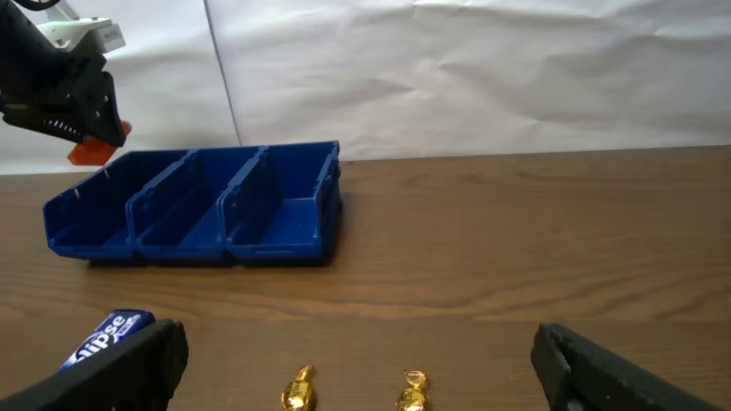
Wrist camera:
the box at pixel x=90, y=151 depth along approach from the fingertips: 28.9 centimeters
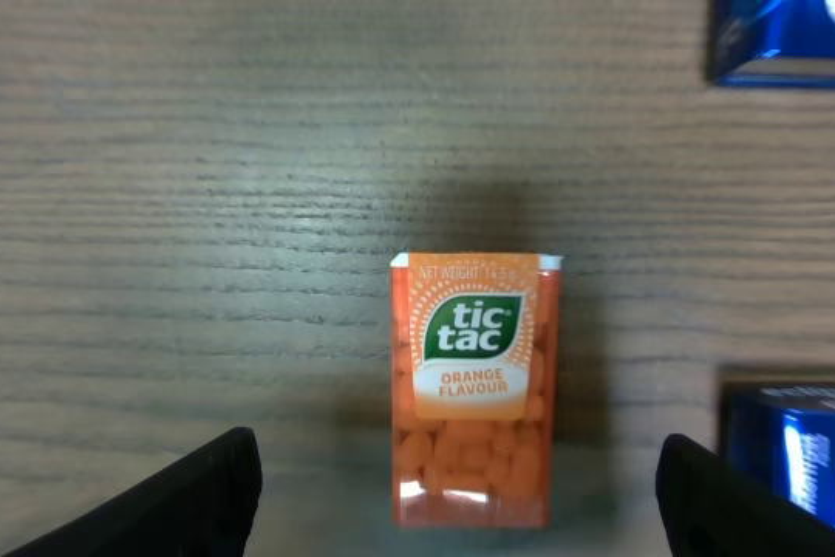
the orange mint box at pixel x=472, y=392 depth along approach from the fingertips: 0.7 centimeters
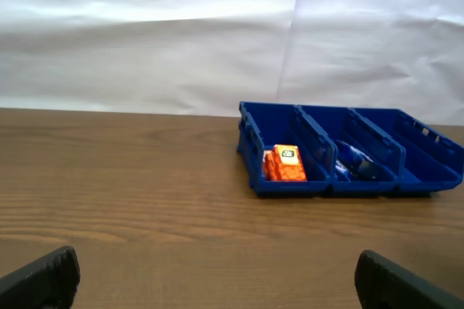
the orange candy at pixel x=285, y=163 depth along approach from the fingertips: 28.8 centimeters
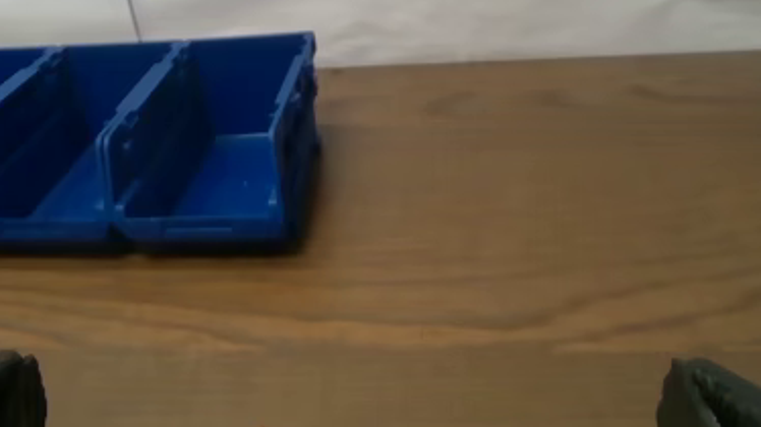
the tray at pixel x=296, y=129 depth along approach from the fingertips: 28.9 centimeters
